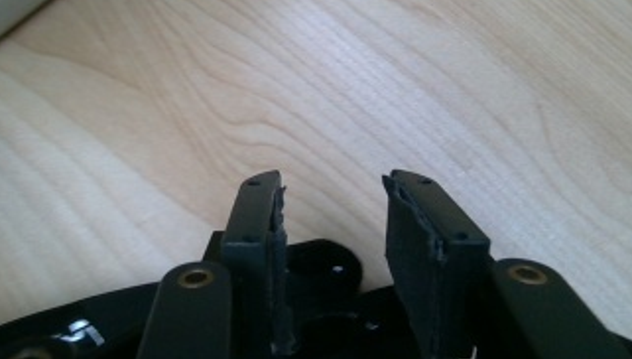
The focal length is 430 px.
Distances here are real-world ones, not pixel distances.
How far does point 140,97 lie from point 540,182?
0.448 feet

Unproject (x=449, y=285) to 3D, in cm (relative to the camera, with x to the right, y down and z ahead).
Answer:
(2.3, 1.8, 7.4)

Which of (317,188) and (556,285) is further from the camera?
(317,188)

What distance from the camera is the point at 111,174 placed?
0.463ft

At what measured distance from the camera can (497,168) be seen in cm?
14.0

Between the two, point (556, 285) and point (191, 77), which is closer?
point (556, 285)

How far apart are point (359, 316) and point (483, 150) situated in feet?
0.234

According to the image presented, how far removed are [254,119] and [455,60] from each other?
2.84 inches

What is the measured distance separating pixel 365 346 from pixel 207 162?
7.7 centimetres

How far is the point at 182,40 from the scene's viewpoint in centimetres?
15.2

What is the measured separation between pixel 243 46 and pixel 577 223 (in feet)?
0.408

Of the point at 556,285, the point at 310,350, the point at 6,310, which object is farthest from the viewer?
the point at 6,310

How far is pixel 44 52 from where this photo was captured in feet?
0.499

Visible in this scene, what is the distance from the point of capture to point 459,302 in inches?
2.96

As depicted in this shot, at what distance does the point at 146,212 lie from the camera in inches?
5.43

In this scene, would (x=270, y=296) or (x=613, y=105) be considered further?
(x=613, y=105)

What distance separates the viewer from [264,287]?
7.5 centimetres

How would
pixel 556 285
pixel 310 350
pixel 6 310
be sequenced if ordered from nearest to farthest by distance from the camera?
1. pixel 556 285
2. pixel 310 350
3. pixel 6 310

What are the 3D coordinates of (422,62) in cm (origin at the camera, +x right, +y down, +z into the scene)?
(3.7, -4.1, 14.9)

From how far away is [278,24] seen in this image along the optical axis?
153 mm

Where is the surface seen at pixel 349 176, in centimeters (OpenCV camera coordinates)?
(1.1, -0.1, 14.0)

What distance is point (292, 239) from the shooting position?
134mm

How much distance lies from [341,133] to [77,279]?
0.320 feet
